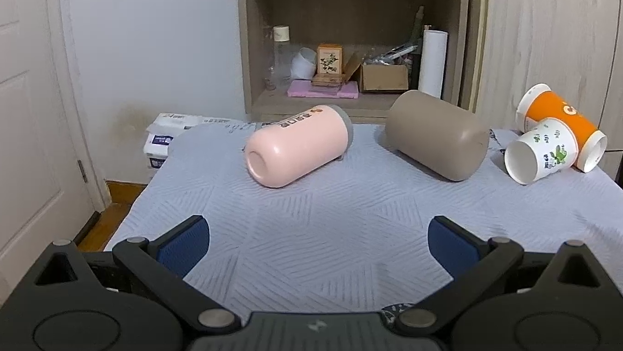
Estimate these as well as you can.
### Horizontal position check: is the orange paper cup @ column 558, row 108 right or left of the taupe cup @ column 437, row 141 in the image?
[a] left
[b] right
b

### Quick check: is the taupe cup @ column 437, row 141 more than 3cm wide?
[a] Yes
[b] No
a

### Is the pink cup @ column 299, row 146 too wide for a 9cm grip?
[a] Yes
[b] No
b

